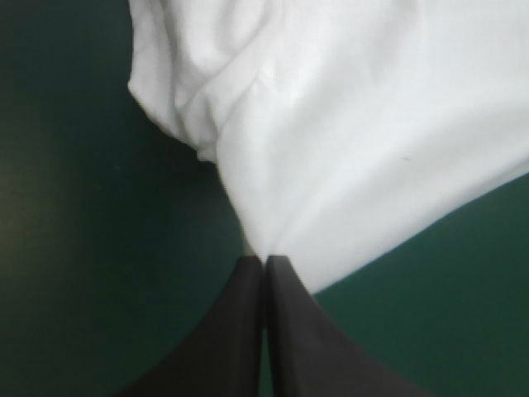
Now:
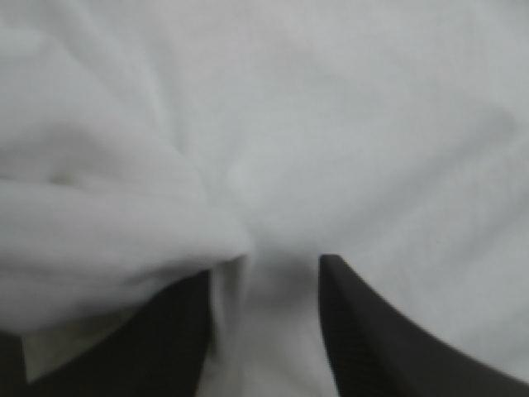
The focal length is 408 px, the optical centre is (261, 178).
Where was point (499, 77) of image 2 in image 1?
[504, 25]
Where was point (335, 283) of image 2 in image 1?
on the gripper
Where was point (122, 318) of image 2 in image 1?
on the gripper
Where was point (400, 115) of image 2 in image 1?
[445, 35]
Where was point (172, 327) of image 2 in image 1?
on the gripper
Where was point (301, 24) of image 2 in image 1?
out of view
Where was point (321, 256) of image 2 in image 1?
on the gripper
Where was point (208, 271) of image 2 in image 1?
on the gripper
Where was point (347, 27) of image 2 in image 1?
out of view
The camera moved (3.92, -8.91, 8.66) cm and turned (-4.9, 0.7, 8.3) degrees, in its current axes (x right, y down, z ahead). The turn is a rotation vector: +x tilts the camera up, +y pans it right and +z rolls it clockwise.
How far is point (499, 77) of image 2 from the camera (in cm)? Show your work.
In image 1: (504, 25)
Lens distortion: small
With the camera's turn undone = (504, 25) rotated by (4.9, -0.7, -8.3) degrees = (479, -50)
Shift in y = -50 − 77 = -127 px
Pixels from centre = -50 − 178 = -228 px
Depth = (focal length × move down − pixels from centre × move ahead) / shift = (408 × (-8.91) − (-228) × 8.66) / (-127) = (-3635.28 − (-1974.48)) / (-127) = -1660.8 / (-127) = 13.1 cm
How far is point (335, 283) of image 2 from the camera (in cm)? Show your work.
In image 1: it moves with the camera, so can't triangulate
Estimated depth ≈ 9.8 cm
